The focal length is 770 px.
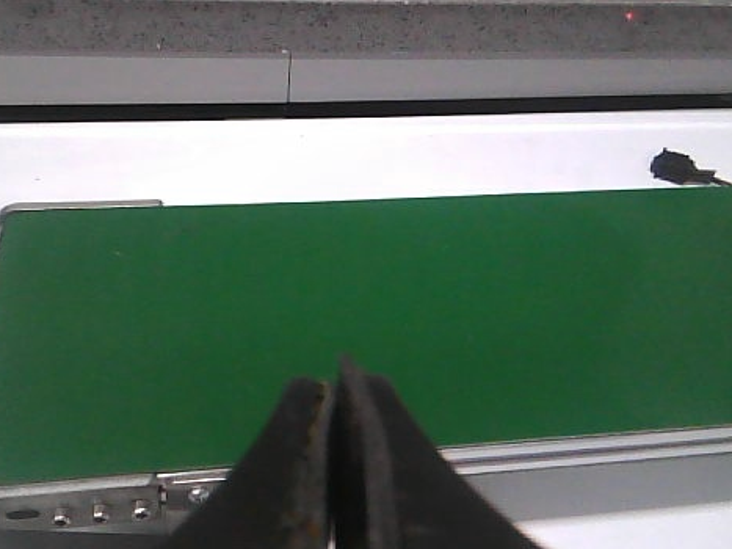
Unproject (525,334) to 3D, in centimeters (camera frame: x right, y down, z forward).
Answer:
(7.3, 2.7, 35.5)

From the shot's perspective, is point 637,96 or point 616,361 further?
point 637,96

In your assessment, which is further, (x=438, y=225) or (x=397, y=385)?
(x=438, y=225)

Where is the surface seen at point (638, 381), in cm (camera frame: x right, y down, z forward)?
(11.8, 4.7, 34.4)

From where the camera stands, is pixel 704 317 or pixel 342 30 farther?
pixel 342 30

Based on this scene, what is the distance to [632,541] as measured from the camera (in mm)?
366

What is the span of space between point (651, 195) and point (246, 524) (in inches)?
15.72

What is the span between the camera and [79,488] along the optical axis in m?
0.279

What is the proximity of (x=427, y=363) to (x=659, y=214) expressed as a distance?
0.560ft

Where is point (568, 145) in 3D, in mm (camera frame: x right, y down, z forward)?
(150, -96, 578)

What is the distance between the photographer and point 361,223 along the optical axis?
1.291ft

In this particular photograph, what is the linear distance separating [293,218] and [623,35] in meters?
0.310

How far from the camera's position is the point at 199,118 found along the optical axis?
0.554 meters

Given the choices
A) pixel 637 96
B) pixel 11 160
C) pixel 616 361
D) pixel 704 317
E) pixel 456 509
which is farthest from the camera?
pixel 637 96

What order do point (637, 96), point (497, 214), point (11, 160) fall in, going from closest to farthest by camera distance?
point (497, 214)
point (11, 160)
point (637, 96)

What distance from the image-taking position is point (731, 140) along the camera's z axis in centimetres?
60.2

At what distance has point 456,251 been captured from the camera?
38.7 cm

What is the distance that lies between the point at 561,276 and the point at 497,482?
107 millimetres

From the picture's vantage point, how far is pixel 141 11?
0.479 metres

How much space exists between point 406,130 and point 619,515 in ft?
1.006

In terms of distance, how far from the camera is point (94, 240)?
0.364 metres

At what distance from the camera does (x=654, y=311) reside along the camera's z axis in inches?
14.70

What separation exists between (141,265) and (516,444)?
0.609ft
